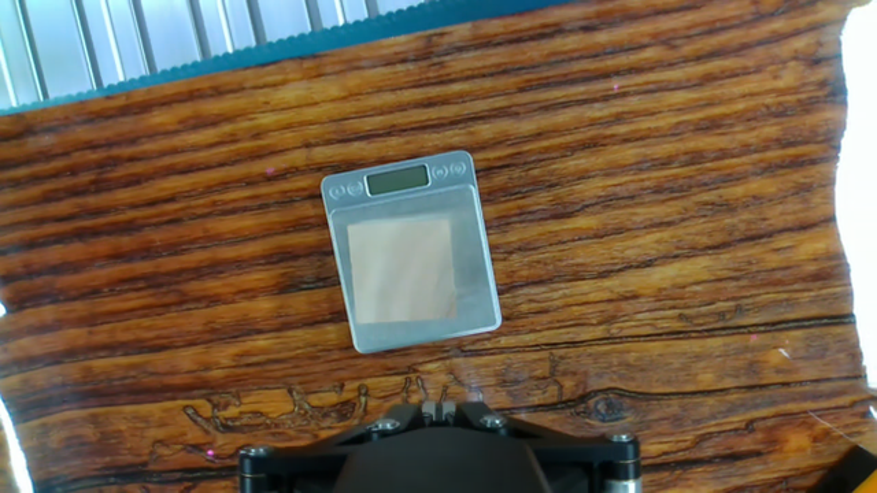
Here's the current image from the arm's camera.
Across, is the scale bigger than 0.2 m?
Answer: nope
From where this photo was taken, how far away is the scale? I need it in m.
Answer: 0.423 m
